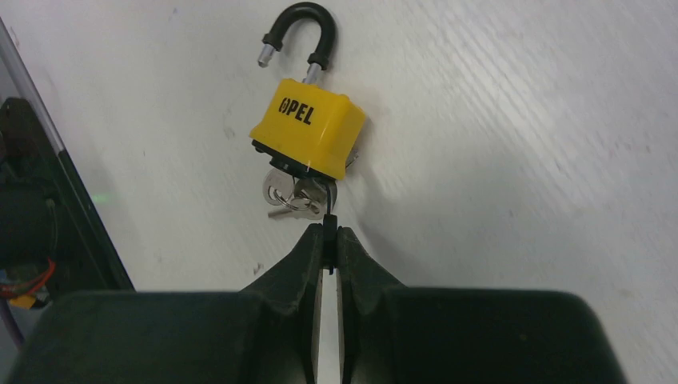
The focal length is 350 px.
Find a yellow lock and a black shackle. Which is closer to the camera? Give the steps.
Yellow lock: at (307, 131), depth ≈ 14.3 cm
Black shackle: at (272, 38), depth ≈ 17.3 cm
Comparison: 14.3 < 17.3
Closer: yellow lock
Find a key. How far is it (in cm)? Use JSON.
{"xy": [278, 182], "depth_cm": 18.1}
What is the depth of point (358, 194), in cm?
17.9
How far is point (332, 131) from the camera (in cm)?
14.2
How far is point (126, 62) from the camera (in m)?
0.236
